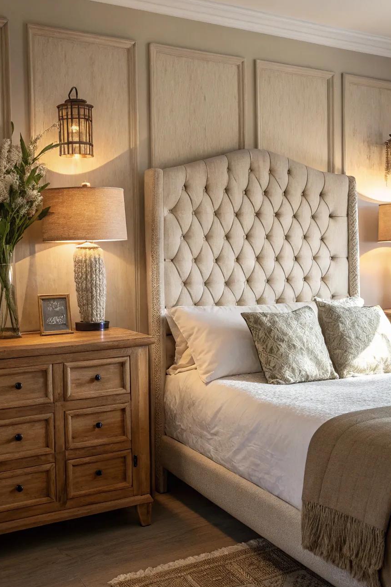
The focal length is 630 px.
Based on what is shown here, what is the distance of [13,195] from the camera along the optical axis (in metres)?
3.05

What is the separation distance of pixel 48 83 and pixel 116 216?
804mm

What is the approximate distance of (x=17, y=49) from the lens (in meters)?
3.15

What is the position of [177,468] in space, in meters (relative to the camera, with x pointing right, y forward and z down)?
(-0.09, 3.19, 0.90)

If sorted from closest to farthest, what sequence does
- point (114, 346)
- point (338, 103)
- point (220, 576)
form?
point (220, 576) → point (114, 346) → point (338, 103)

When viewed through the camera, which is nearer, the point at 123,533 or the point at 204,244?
the point at 123,533

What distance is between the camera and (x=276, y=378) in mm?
2928

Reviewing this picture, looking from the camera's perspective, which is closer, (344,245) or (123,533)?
(123,533)

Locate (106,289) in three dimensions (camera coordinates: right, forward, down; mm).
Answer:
(-480, 3382, -23)

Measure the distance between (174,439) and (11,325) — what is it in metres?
1.02

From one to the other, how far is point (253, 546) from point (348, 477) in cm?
86

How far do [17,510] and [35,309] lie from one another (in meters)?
1.02

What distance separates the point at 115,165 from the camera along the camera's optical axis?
11.2ft

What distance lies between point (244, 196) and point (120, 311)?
1007 millimetres

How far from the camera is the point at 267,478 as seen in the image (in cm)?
246

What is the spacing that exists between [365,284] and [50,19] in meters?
2.58

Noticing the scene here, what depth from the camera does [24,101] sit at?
318 cm

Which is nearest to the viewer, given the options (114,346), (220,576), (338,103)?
(220,576)

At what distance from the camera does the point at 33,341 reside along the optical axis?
113 inches

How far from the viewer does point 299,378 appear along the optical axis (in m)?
2.95

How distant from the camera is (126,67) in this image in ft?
11.3

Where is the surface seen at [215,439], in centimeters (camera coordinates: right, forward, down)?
(9, 284, 67)
